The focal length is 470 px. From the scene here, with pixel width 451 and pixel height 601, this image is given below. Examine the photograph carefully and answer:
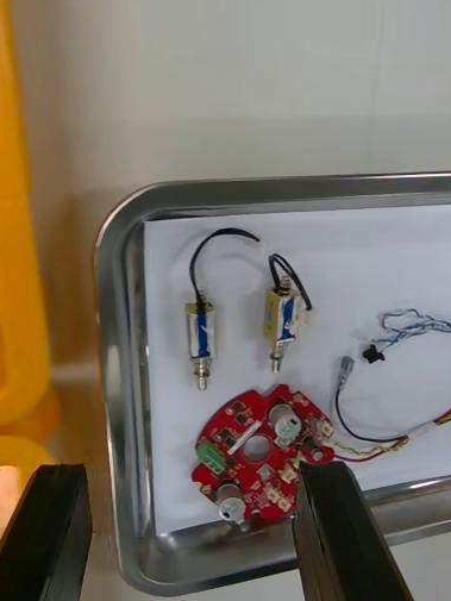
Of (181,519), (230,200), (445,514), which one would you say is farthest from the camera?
(445,514)

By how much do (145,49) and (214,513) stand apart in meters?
0.29

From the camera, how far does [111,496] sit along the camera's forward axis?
27.0 centimetres

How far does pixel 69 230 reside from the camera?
0.24 m

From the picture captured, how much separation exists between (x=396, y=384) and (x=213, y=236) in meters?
0.17

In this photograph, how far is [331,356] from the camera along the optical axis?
310 mm

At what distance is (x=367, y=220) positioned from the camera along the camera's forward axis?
11.18 inches

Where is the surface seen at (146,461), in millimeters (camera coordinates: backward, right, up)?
(-297, -49, -99)

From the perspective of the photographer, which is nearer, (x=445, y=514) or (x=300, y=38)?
(x=300, y=38)

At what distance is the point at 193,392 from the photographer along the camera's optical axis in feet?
0.95

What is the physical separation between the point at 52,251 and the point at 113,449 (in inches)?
4.35

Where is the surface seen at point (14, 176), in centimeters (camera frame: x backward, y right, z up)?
(-15.9, -7.5, 4.4)

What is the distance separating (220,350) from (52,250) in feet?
0.37

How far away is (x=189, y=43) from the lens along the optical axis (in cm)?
22.1

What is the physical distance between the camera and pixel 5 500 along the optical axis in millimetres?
281

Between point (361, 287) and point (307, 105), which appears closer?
point (307, 105)

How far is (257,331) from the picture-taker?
28.8 cm

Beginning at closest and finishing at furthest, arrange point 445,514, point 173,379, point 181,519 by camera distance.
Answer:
point 173,379 < point 181,519 < point 445,514

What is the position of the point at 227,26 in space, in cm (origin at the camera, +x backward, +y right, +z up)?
(-22.3, 0.2, 13.7)

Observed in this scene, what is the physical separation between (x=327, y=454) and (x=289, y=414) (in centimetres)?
5.3

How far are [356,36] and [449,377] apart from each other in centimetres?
24.0

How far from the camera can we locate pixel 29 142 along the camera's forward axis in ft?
0.71

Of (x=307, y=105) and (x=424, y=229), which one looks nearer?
(x=307, y=105)
